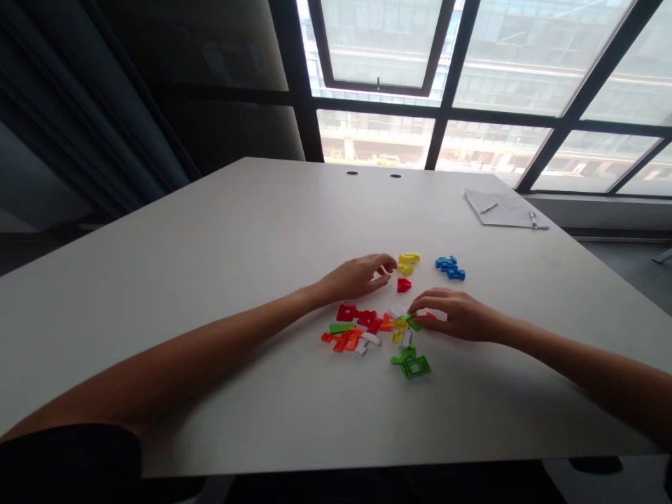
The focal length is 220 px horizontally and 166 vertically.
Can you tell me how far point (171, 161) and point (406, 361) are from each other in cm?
196.7

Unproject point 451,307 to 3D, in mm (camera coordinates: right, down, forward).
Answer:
(154, 100, 266)

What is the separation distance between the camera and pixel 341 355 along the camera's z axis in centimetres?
32.2

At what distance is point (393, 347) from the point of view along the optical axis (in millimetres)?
320

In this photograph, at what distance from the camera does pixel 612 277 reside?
339mm

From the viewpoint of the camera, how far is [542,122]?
113.2 cm

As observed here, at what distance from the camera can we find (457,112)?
3.785 feet

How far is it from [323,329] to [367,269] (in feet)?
0.451

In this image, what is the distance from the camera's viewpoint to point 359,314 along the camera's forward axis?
14.43 inches

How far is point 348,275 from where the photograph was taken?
0.351 meters

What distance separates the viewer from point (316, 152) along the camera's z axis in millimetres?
1570

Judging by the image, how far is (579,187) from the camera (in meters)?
1.367

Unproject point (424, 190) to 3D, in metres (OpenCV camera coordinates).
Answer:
(0.351, -0.329, 0.814)

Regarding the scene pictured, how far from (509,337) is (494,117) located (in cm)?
173.7

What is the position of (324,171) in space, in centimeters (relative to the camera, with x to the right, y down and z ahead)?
(-3.8, -46.7, 100.6)

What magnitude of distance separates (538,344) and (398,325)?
0.189m

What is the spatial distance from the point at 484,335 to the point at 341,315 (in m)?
0.222

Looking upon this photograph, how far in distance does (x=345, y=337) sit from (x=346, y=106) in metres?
1.527
